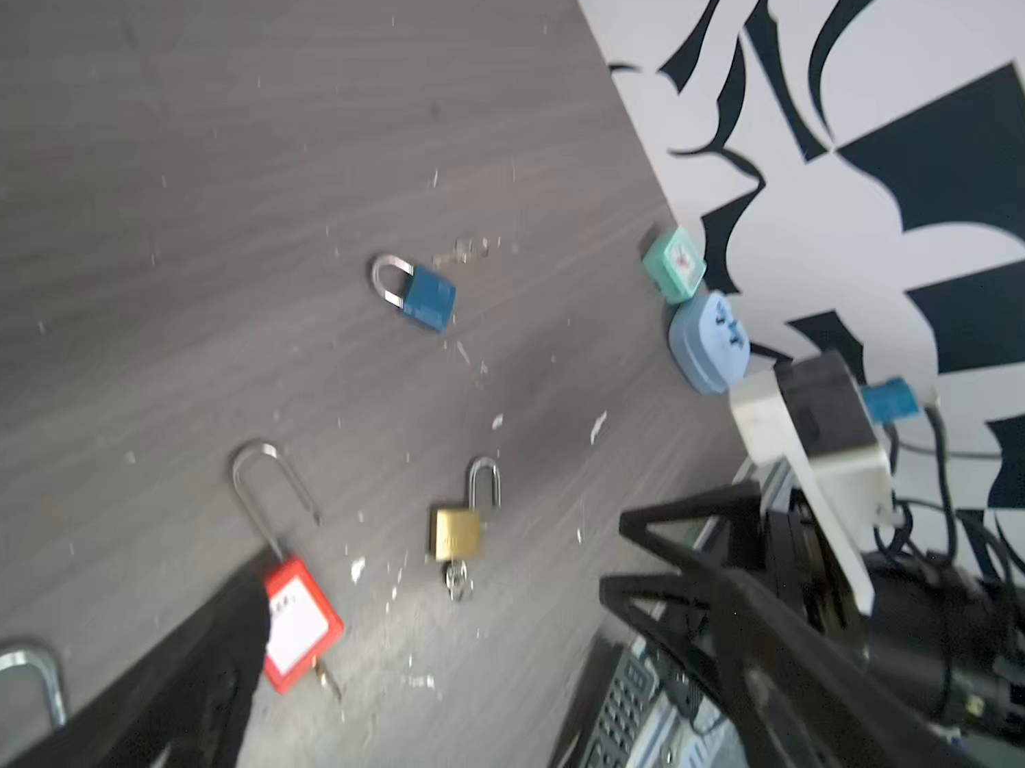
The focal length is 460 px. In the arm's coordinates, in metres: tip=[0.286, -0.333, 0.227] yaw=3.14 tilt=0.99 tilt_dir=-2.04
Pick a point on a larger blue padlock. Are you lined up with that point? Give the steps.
Larger blue padlock: at (429, 296)
Spot straight below the gripper: (277, 563)
Gap right in the picture ≈ 0.079 m
Gap up in the picture ≈ 0.161 m
Picture right, in the arm's axes = (cos(yaw), sin(yaw)) = (cos(3.14), sin(3.14)) = (-1.000, 0.002)
Picture up, in the arm's axes = (-sin(yaw), cos(yaw)) = (-0.002, -1.000)
Move = gap right · picture right + gap up · picture up = 0.079 · (-1.000, 0.002) + 0.161 · (-0.002, -1.000) = (-0.079, -0.161) m
Target = tip + move = (0.286, -0.333) + (-0.079, -0.161) = (0.207, -0.494) m
Distance to move = √((-0.079)² + (-0.161)²) = 0.179 m
Lined up (within 0.02 m)? 0.179 ≥ 0.02, so no
